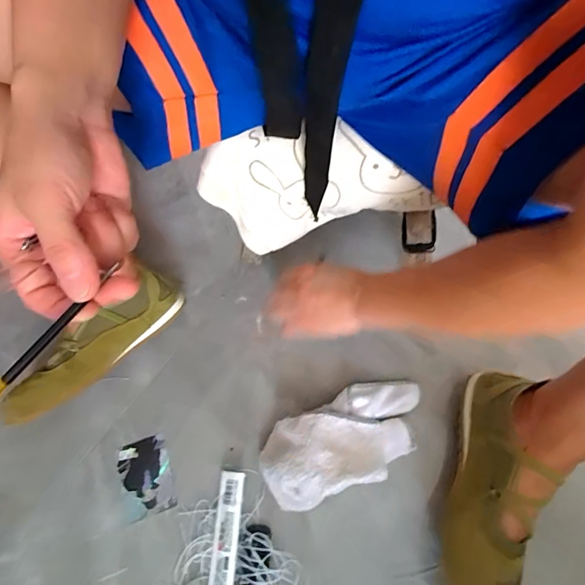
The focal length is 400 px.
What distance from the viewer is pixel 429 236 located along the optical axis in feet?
1.587

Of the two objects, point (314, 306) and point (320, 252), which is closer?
point (314, 306)

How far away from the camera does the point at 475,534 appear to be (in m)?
0.381

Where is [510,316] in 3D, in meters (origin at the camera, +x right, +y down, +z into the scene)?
(0.124, 0.014, 0.229)

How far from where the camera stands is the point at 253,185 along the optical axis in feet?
1.403

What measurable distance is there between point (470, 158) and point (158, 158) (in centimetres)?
26.6

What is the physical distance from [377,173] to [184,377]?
0.352m

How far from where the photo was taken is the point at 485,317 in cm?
24.2

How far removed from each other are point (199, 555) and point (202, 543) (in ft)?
0.038

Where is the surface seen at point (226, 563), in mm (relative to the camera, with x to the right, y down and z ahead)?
(-71, 291, 431)

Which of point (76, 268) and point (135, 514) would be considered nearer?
point (76, 268)

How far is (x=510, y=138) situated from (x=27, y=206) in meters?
0.300

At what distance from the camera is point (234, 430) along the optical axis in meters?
0.503

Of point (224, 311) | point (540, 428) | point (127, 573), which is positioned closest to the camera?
point (540, 428)

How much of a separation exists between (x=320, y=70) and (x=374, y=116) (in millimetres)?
92

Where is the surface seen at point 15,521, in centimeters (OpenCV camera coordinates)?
(-32.3, 26.7, 46.8)

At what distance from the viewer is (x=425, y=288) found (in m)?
0.313

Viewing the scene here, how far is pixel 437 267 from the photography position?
0.317 meters

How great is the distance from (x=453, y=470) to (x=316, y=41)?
0.442m

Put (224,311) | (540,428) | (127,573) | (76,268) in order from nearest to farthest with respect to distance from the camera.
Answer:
(76,268)
(540,428)
(127,573)
(224,311)

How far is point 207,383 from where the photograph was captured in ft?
1.744

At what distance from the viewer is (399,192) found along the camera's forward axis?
403 millimetres

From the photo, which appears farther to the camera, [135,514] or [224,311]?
[224,311]
